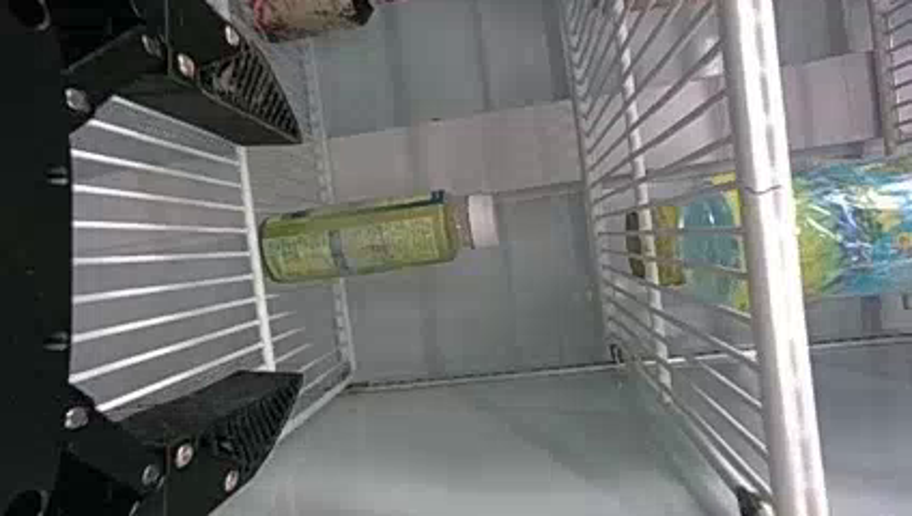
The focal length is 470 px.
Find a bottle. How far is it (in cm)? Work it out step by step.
Position in the image: (381, 235)
Edge pixels: (261, 251), (496, 220)
Size in the image = sqrt((496 - 261)^2 + (251 - 220)^2) = 237 px
Physical size ≈ 17.7 cm
Distance from the camera = focal length * physical size / size in the image = 470 * 17.7 / 237 = 35.1 cm
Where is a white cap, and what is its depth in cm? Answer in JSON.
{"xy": [482, 216], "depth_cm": 33.9}
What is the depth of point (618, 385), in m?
0.406
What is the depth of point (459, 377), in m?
0.479
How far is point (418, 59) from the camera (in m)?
0.509
